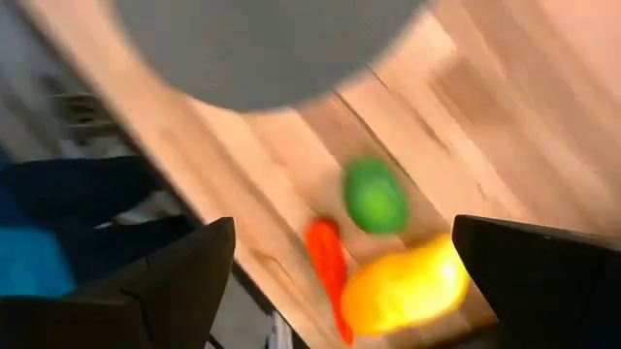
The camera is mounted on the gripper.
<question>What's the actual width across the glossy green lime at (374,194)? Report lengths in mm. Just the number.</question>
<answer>49</answer>
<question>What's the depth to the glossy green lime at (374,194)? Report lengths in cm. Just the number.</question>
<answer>25.6</answer>
